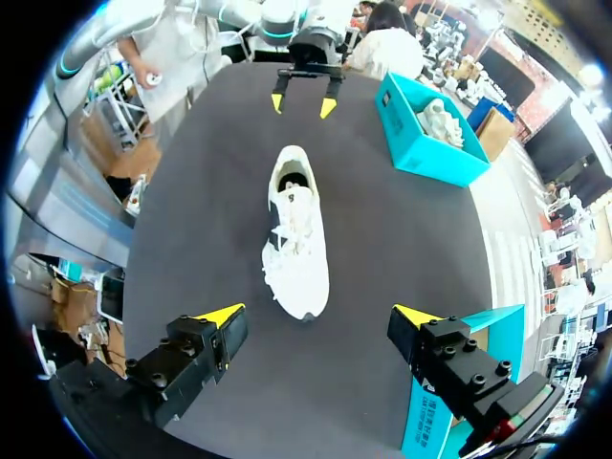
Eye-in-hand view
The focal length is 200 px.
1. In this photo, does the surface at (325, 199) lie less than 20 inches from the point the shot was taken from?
Yes.
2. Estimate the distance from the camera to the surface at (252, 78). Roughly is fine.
Close to 22 inches.
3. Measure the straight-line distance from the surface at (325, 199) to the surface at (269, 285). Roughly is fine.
About 8 inches.
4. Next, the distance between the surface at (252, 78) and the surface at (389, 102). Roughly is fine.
Around 20 inches, point to point.
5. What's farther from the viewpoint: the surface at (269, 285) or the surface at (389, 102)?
That's the surface at (389, 102).
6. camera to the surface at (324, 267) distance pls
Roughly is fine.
Somewhere near 12 inches.
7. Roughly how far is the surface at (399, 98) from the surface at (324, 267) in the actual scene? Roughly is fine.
Close to 20 inches.
